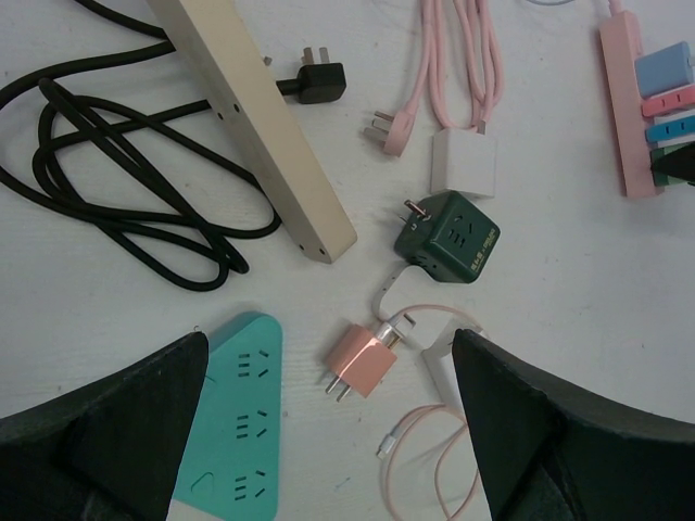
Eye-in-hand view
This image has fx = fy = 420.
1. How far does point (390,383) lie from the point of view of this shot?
I'd say 14.5 inches.
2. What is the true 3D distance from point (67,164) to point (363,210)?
It comes to 8.4 inches.
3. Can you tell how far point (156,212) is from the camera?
Somewhere near 11.4 inches.
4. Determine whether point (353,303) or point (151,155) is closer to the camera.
Point (151,155) is closer.
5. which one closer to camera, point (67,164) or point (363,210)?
I'd say point (67,164).
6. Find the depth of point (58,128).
It's roughly 10.7 inches from the lens.
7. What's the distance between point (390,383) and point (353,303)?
The distance is about 3.1 inches.
